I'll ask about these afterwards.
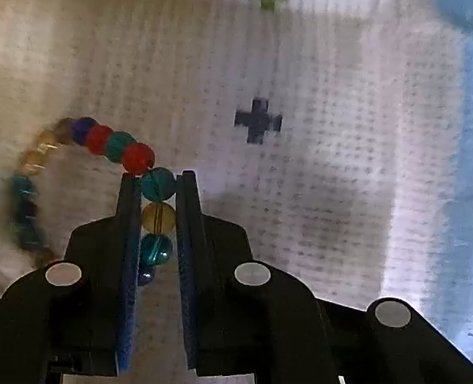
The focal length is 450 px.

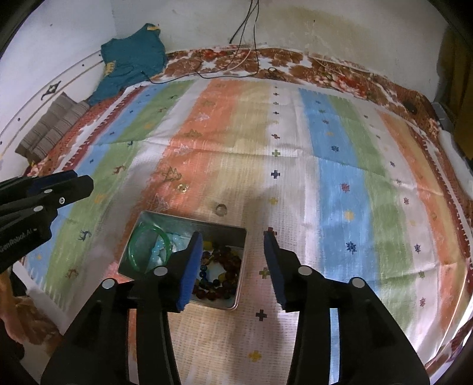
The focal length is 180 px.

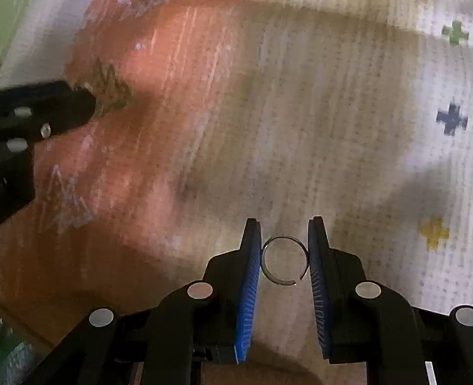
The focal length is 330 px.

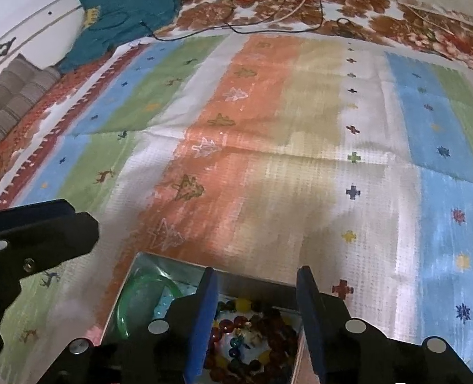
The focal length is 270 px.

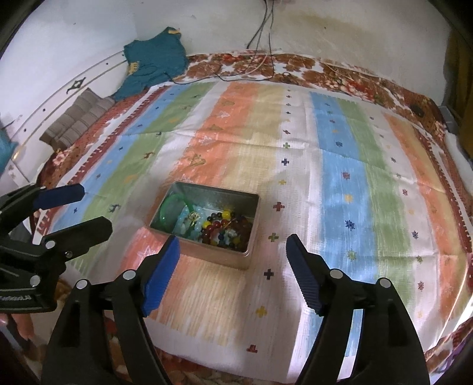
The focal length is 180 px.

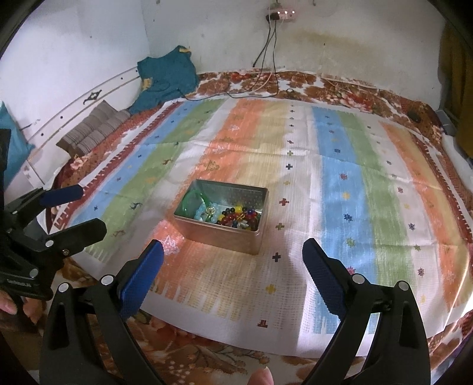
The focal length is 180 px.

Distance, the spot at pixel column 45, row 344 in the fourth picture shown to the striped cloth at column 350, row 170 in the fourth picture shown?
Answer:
41.2 centimetres.
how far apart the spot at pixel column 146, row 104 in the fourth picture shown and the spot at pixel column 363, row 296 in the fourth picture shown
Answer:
44.8 centimetres.
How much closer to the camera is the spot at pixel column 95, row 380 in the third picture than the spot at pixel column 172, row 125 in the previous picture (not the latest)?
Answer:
43.4 centimetres.
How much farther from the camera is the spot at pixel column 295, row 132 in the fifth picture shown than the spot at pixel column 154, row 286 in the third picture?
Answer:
27.7 centimetres.
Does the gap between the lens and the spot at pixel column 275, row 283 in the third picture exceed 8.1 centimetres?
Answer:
Yes.
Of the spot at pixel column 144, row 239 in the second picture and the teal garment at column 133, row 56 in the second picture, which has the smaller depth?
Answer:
The spot at pixel column 144, row 239 in the second picture.
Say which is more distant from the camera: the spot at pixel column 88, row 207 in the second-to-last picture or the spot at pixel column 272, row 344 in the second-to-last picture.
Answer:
The spot at pixel column 88, row 207 in the second-to-last picture.
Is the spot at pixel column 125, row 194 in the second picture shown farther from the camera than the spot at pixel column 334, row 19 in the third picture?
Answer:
Yes.
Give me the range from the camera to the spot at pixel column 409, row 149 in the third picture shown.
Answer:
13.6 centimetres.
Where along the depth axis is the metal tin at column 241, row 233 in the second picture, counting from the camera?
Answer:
20.8 centimetres.
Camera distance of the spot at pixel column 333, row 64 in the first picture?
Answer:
16.6 centimetres.
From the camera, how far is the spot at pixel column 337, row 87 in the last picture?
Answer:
75.0 centimetres.
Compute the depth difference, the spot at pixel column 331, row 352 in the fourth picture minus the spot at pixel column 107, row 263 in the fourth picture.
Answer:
-20.0 centimetres.
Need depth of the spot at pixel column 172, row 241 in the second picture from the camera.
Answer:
25.1 centimetres.
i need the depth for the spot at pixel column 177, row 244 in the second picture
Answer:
24.8 centimetres.
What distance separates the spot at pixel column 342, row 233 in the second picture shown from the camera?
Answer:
25.5 centimetres.
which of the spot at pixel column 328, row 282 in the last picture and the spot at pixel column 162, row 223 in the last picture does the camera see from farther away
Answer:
The spot at pixel column 162, row 223 in the last picture.
